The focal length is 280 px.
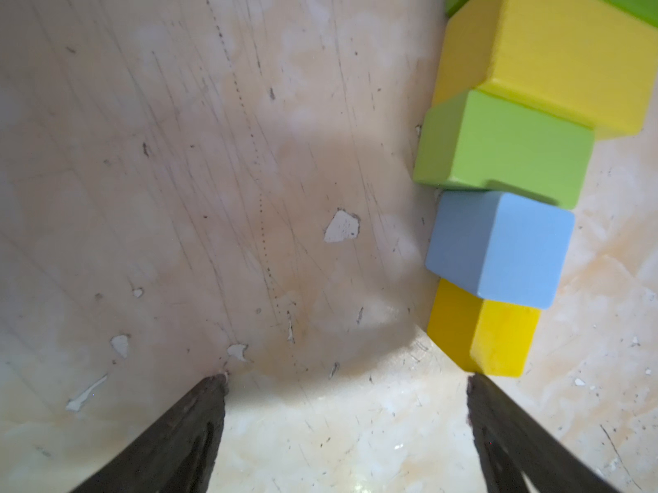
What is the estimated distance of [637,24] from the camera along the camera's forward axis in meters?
0.075

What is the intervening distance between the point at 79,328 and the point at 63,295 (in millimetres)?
10

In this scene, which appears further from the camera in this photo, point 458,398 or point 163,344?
point 458,398

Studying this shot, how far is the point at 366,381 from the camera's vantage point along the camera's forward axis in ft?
0.364

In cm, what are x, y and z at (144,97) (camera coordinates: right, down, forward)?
(-5.2, -3.9, 7.8)

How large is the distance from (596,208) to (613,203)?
0.010 meters

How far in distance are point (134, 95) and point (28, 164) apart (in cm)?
3.2

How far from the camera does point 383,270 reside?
10.4cm

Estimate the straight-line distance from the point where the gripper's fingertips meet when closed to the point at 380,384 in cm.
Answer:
2.4

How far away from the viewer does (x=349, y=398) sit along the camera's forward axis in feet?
0.364

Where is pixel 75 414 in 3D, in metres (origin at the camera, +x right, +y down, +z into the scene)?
(-0.079, 0.049, 0.091)

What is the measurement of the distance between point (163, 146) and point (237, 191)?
0.023 meters

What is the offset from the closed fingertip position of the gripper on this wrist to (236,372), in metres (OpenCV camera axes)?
(-0.036, -0.006, 0.002)

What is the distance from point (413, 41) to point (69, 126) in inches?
4.15

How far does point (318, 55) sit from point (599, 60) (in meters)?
0.082

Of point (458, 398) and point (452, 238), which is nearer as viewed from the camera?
point (452, 238)

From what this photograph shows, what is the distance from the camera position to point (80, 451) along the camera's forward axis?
0.094 metres

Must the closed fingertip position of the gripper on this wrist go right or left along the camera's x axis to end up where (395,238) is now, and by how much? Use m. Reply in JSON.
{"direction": "right", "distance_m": 0.021}

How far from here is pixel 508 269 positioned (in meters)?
0.080

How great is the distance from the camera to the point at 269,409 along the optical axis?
0.105 metres

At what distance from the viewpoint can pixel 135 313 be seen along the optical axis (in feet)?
0.292

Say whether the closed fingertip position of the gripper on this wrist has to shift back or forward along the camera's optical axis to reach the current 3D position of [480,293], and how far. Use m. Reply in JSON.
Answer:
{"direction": "back", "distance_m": 0.017}

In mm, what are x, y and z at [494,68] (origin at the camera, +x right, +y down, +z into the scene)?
(43, -44, 69)

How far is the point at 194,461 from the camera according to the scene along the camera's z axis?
87 mm
